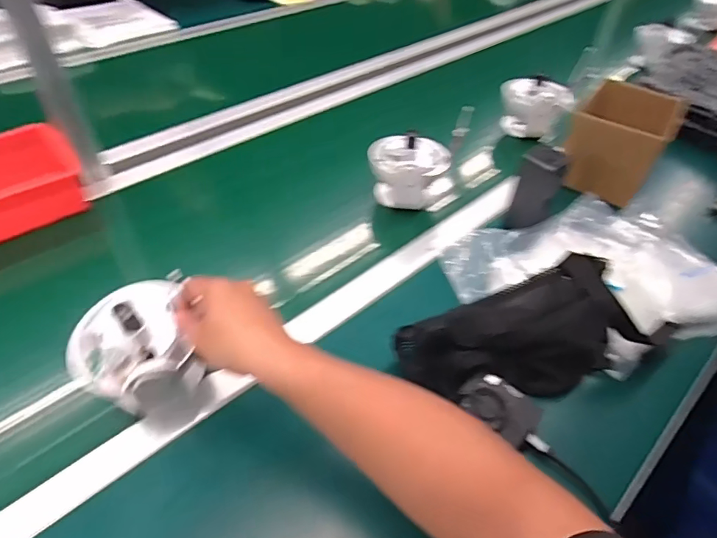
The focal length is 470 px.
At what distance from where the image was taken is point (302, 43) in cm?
149.8

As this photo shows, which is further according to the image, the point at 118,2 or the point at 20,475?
the point at 118,2

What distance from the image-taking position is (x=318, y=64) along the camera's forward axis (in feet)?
5.271

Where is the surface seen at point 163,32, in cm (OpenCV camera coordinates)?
(-50.0, -60.7, 119.4)

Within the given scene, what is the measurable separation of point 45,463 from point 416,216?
56.6 cm

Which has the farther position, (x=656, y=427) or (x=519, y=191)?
(x=519, y=191)

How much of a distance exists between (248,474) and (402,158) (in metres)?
0.478

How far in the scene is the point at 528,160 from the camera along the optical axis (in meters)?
0.639

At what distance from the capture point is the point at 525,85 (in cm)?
84.9

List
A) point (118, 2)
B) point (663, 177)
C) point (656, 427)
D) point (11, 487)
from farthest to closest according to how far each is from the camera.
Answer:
point (118, 2) → point (663, 177) → point (656, 427) → point (11, 487)

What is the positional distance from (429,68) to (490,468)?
1270 mm

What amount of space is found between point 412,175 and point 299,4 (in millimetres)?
985

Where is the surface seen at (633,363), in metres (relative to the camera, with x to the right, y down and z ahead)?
(0.323, 0.111, 0.546)

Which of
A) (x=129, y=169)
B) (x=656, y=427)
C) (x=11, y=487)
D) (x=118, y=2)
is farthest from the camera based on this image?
(x=118, y=2)

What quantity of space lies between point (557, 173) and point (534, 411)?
340 millimetres

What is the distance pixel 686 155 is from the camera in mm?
876

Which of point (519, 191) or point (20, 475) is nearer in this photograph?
point (20, 475)

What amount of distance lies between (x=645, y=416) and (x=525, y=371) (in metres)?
0.157

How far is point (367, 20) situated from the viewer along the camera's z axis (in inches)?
65.84

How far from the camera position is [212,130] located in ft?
2.935

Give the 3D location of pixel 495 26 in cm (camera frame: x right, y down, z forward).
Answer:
(41.1, -73.0, 140.1)

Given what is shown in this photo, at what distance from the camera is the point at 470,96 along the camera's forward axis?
4.929ft

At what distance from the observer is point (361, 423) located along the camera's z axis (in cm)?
35.3
